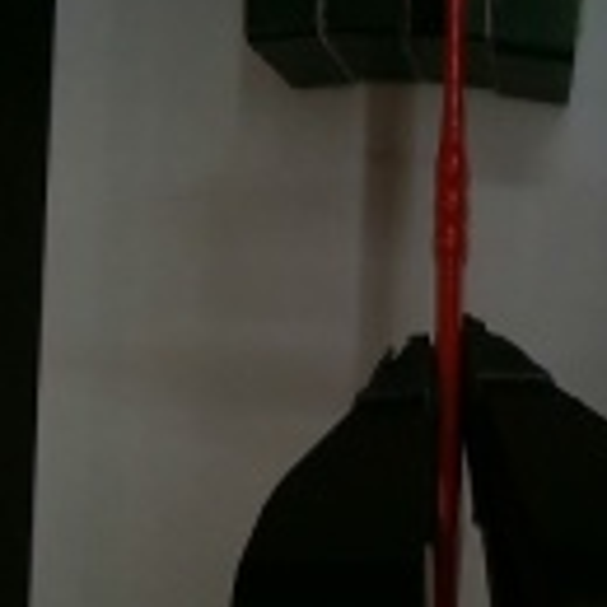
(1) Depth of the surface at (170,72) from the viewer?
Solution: Approx. 218 mm
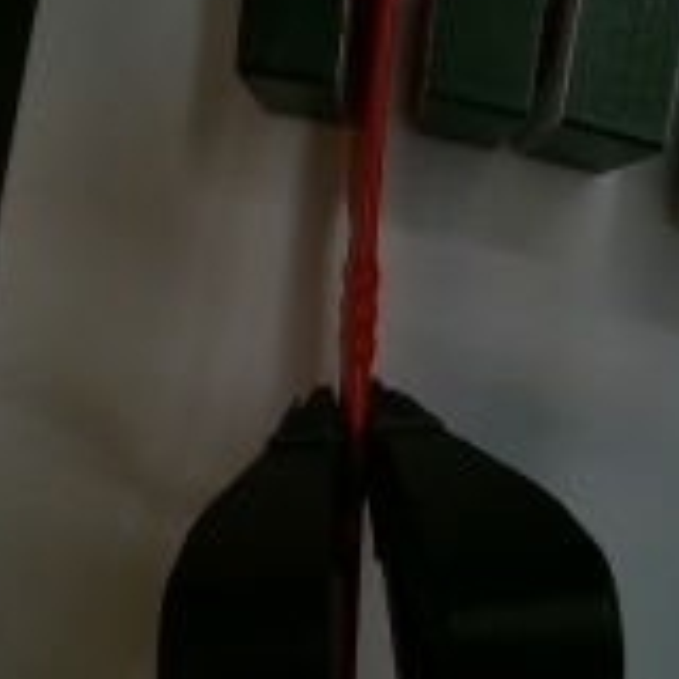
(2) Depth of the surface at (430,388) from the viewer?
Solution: Approx. 148 mm
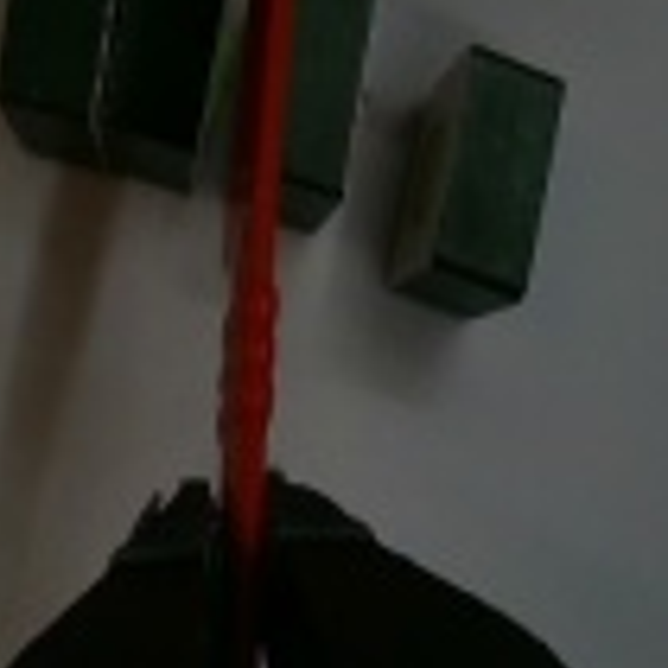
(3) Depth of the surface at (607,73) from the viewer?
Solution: Approx. 237 mm
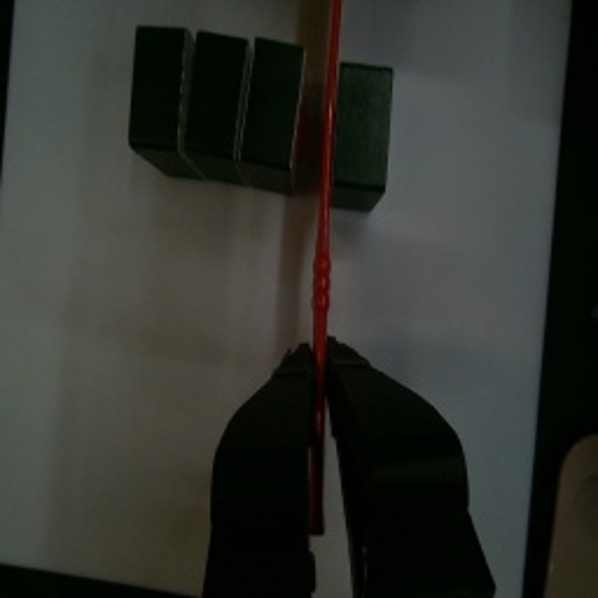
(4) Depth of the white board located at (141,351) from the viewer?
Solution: Approx. 160 mm
